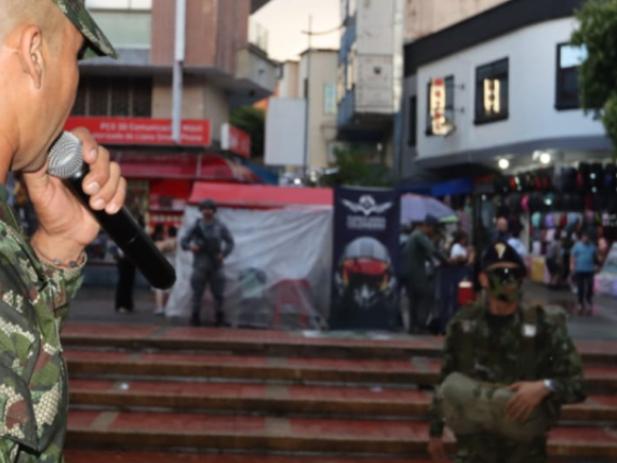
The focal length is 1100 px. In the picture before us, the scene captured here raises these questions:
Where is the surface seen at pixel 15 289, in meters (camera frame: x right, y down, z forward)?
(-0.40, 0.08, 1.51)

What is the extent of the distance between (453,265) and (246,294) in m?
3.03

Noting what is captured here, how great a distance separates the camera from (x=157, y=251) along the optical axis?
2175 millimetres

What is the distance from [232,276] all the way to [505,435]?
10.9 meters

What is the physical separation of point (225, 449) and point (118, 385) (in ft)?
7.60

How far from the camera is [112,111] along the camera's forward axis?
99.8ft

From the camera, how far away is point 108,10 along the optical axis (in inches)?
1170

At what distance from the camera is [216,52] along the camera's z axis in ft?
98.8

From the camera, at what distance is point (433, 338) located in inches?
604

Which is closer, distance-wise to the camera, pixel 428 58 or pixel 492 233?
pixel 492 233

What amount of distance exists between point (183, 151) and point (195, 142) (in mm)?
1005

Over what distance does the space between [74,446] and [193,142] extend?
19667 millimetres

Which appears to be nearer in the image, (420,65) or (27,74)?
(27,74)

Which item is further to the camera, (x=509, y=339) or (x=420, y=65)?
(x=420, y=65)

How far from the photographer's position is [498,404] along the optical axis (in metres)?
5.33

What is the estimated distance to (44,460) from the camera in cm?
155

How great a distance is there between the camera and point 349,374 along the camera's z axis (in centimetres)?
1246

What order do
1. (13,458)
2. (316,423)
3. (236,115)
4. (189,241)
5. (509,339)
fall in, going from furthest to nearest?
(236,115) > (189,241) > (316,423) > (509,339) > (13,458)

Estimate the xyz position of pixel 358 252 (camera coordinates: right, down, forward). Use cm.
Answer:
(70, 30, 1576)

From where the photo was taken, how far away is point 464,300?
7.35m

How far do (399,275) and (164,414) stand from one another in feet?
18.7

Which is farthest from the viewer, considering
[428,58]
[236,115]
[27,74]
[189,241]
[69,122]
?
[236,115]

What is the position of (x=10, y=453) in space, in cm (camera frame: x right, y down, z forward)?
(-38, 28, 140)
